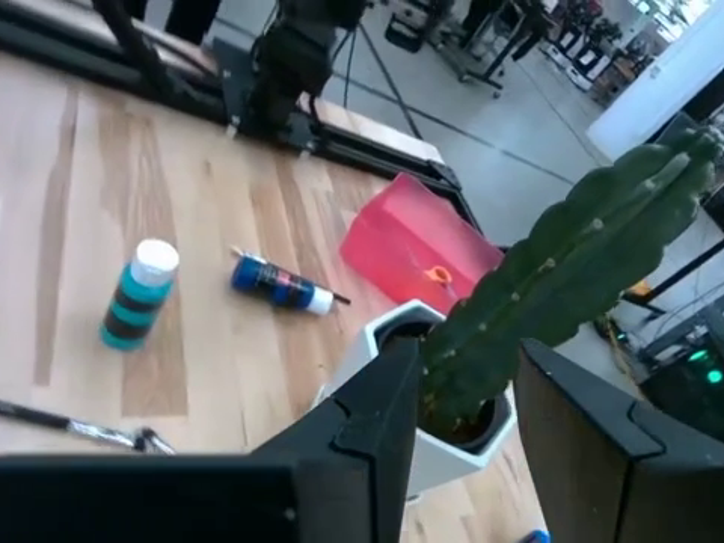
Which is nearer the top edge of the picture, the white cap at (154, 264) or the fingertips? the white cap at (154, 264)
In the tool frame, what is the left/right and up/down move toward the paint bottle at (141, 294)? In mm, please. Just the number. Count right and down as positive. [-210, 80]
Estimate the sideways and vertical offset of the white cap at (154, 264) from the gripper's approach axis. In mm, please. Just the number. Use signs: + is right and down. [-195, 57]
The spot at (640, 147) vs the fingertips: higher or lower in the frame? higher
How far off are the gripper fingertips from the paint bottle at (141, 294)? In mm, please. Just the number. 316
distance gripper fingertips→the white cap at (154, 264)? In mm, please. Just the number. 301
